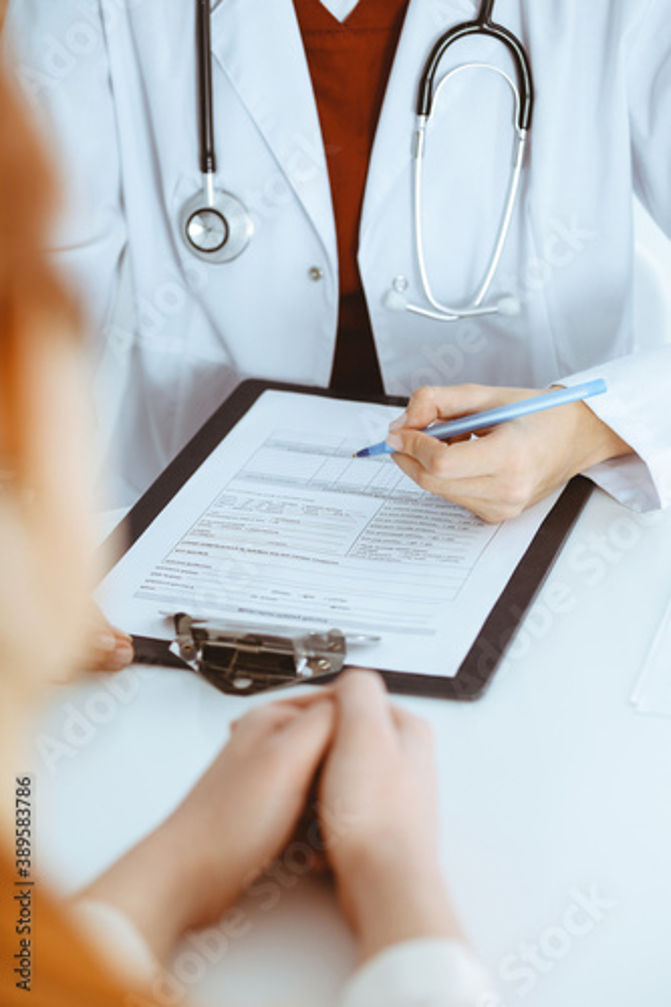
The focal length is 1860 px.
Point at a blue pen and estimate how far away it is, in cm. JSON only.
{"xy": [500, 415], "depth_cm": 101.5}
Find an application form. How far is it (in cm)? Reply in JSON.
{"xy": [321, 540], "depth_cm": 102.5}
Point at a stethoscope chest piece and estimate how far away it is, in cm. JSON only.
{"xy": [216, 226], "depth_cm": 128.2}
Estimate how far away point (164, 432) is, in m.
1.406
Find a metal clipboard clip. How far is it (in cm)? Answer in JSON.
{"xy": [258, 655], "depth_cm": 91.6}
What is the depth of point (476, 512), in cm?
104.7
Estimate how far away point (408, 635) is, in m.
0.941
